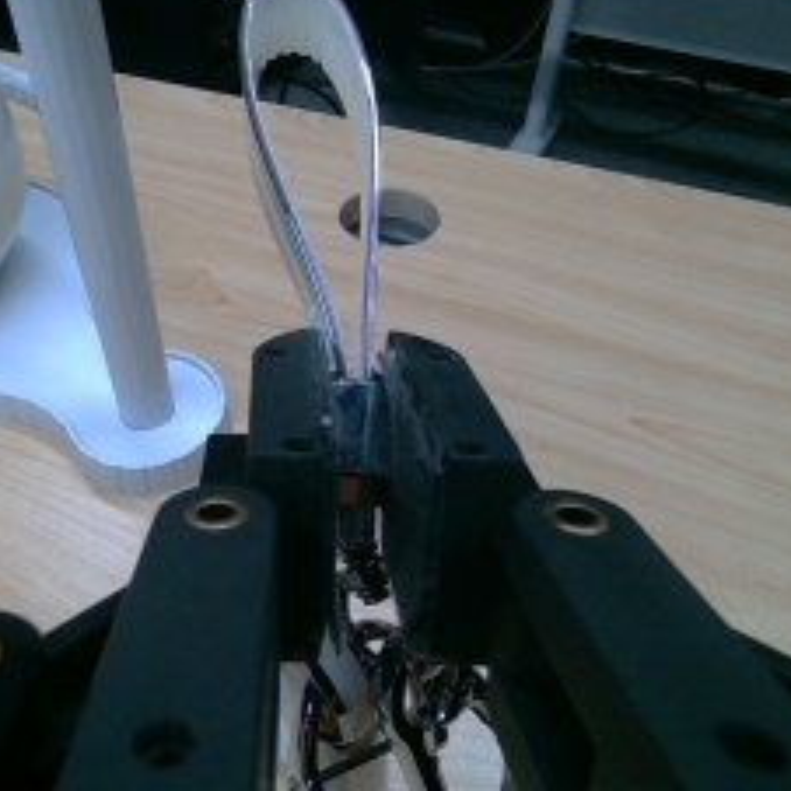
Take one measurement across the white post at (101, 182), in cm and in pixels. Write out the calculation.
Real size ≈ 1.8 cm
Opposite edges: (62, 192), (130, 175)
Apparent size = √((130 - 62)² + (192 - 175)²) = 70 px
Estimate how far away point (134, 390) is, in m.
0.26
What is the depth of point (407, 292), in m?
0.34
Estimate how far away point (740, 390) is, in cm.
29.4
